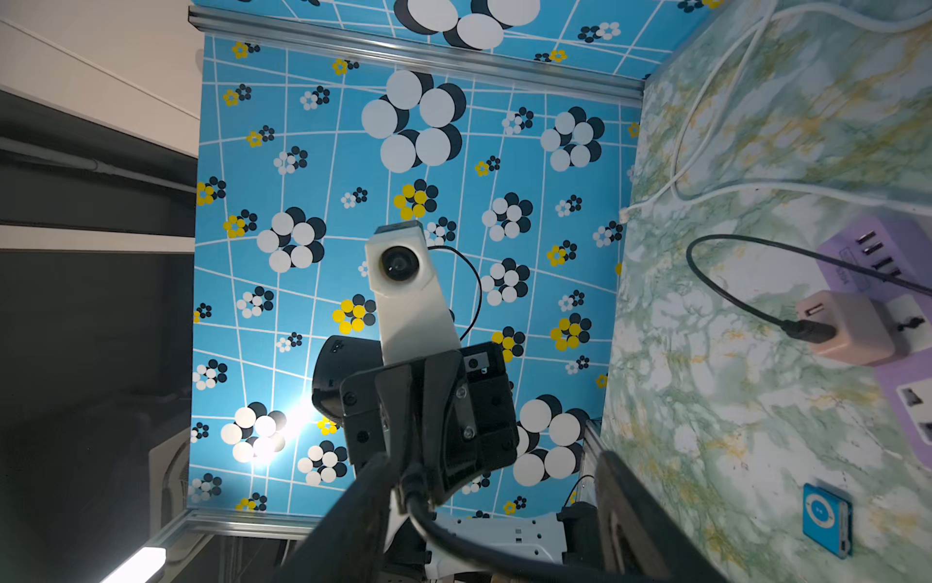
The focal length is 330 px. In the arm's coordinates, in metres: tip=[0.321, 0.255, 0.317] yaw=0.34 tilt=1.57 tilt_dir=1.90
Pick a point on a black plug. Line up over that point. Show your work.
Black plug: pixel (817, 333)
Where the gripper would land: right of the picture
Error right in the picture ≈ 0.004 m
Error up in the picture ≈ 0.120 m
Picture right, in the arm's axes = (cos(yaw), sin(yaw)) = (cos(0.34), sin(0.34)) = (0.943, 0.333)
Picture up, in the arm's axes = (-sin(yaw), cos(yaw)) = (-0.333, 0.943)
Move = error right × picture right + error up × picture up = 0.004 × (0.943, 0.333) + 0.120 × (-0.333, 0.943) = (-0.036, 0.114) m
Target = tip + move = (0.321, 0.255) + (-0.036, 0.114) = (0.285, 0.369) m
Length of the move = √((-0.036)² + 0.114²) = 0.120 m
Already lined up (within 0.02 m)? 0.120 ≥ 0.02, so no
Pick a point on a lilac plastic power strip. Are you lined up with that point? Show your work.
Lilac plastic power strip: pixel (856, 246)
Where the gripper would land: right of the picture
Error right in the picture ≈ 0.052 m, ignoring height (the point only appears left of the landing spot because of the viewpoint)
Error up in the picture ≈ 0.178 m
Picture right, in the arm's axes = (cos(yaw), sin(yaw)) = (cos(0.34), sin(0.34)) = (0.943, 0.333)
Picture up, in the arm's axes = (-sin(yaw), cos(yaw)) = (-0.333, 0.943)
Move = error right × picture right + error up × picture up = 0.052 × (0.943, 0.333) + 0.178 × (-0.333, 0.943) = (-0.010, 0.185) m
Target = tip + move = (0.321, 0.255) + (-0.010, 0.185) = (0.311, 0.440) m
Length of the move = √((-0.010)² + 0.185²) = 0.185 m
Lined up (within 0.02 m)? 0.185 ≥ 0.02, so no
